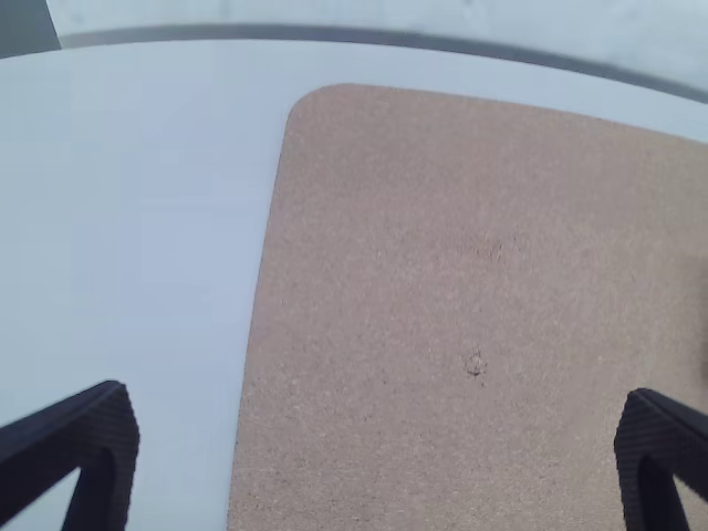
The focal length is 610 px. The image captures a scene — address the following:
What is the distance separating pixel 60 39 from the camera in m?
0.446

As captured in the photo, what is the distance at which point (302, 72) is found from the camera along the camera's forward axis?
15.88 inches

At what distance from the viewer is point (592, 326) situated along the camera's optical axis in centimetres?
33.4

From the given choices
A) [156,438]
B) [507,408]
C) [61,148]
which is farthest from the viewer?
[61,148]

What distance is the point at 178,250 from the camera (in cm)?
33.7

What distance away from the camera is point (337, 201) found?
35.6cm

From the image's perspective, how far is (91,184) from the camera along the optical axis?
0.353 meters

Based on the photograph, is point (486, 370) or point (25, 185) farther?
point (25, 185)

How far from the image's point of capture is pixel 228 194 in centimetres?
35.6

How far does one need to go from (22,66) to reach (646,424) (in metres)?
0.511

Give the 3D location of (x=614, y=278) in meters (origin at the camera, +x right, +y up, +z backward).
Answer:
(0.142, -0.001, -0.348)

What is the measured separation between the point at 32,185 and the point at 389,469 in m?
0.297

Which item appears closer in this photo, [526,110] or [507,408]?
[507,408]

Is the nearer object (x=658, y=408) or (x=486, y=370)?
(x=658, y=408)

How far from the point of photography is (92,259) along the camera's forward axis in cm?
33.0

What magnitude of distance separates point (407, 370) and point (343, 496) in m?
0.075

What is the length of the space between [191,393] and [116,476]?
22.5 centimetres

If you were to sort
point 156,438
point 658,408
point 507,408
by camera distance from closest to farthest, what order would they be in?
point 658,408
point 156,438
point 507,408

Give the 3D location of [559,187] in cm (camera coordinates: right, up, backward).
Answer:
(11.4, 5.7, -37.4)

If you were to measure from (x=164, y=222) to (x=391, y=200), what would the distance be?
0.137 m

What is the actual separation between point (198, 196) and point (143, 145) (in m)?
0.062

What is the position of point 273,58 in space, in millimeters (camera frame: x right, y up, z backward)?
(-77, 157, -409)

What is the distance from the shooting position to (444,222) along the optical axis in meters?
0.355
